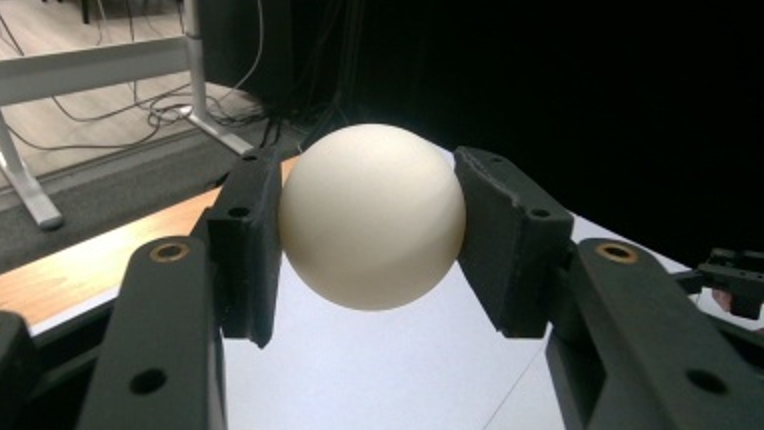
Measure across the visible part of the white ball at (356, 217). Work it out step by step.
True span ≈ 4.4 cm
Opposite edges: (281, 217), (465, 217)
Span in the image = 465 - 281 = 184 px
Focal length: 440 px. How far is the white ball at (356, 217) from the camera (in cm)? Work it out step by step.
Depth = focal length × true span / span in the image = 440 × 4.4 / 184 = 10.5 cm
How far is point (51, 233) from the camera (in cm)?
139.1
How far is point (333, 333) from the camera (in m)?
0.374
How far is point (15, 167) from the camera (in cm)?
153.6
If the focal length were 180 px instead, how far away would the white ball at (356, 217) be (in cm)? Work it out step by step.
Depth = focal length × true span / span in the image = 180 × 4.4 / 184 = 4.3 cm
